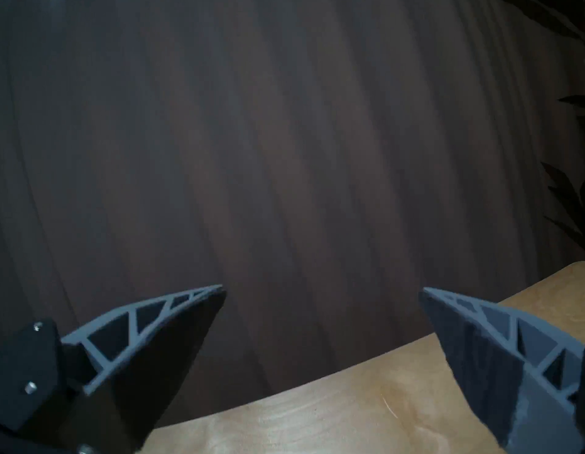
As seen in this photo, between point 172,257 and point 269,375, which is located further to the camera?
point 269,375

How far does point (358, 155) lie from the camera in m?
0.828

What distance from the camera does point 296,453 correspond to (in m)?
0.261

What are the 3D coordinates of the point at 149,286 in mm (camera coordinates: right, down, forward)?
(-419, 176, 879)

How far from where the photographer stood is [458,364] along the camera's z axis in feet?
0.267

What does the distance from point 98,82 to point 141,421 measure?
39.02 inches

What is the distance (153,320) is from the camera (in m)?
0.083

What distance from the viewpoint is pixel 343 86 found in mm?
801

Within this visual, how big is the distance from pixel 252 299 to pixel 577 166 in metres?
1.135

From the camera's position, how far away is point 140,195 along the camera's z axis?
838 millimetres

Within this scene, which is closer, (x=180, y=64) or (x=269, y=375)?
(x=180, y=64)

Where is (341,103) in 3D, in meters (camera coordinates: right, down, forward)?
(0.136, -0.348, 0.808)

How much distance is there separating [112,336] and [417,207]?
2.918 ft

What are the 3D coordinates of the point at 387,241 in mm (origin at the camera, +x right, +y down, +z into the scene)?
(281, 46, 871)

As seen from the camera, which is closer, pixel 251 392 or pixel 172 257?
pixel 172 257

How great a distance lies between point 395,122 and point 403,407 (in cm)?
75.0

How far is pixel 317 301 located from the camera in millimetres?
914

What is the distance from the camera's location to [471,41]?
774 mm

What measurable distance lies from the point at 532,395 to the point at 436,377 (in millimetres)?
282

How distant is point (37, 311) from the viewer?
0.860 meters

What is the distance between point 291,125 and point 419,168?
398 millimetres
